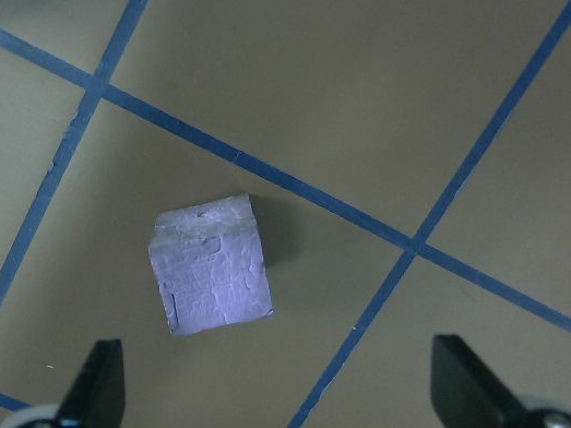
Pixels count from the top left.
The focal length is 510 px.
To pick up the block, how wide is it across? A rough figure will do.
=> Around 6 centimeters.
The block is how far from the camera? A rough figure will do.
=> Around 28 centimeters.
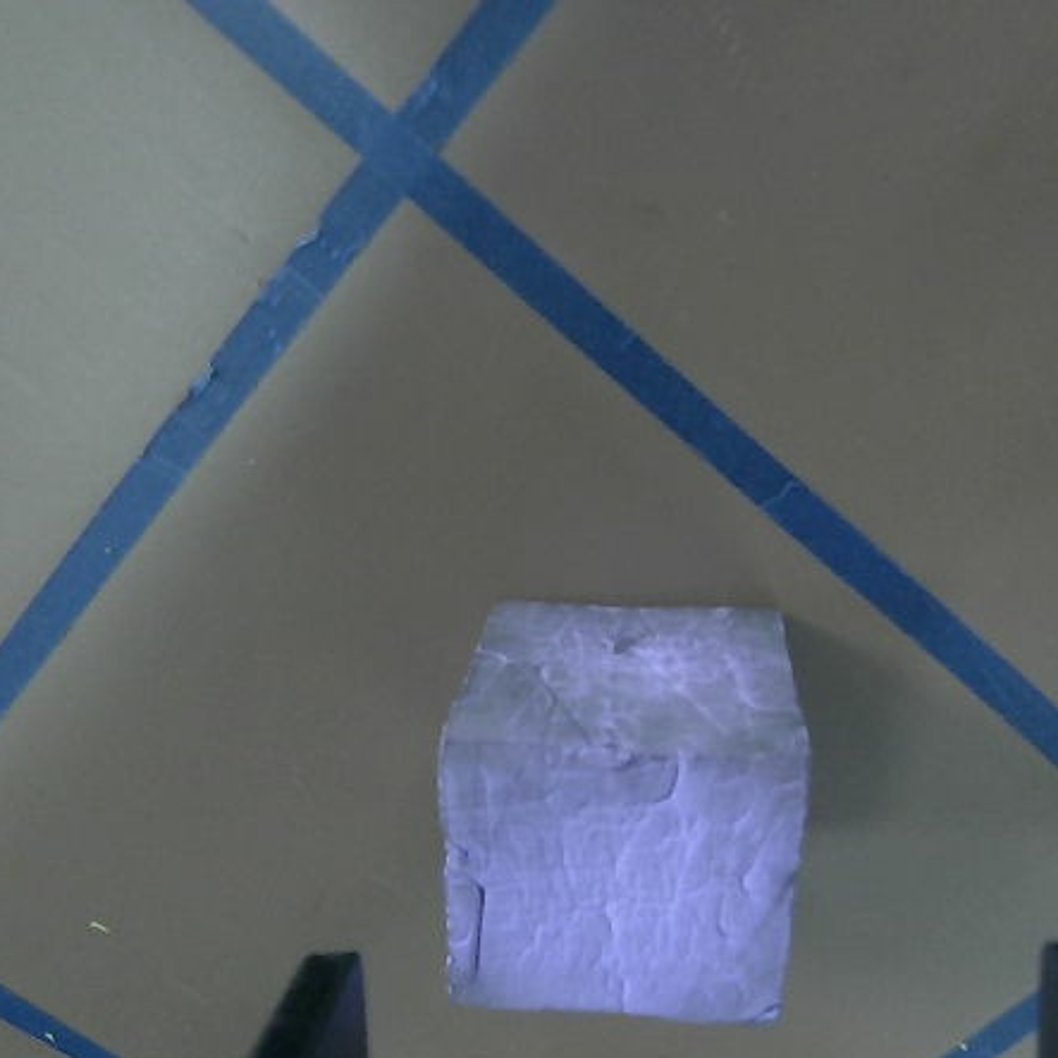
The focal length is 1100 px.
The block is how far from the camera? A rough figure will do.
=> Around 18 centimeters.
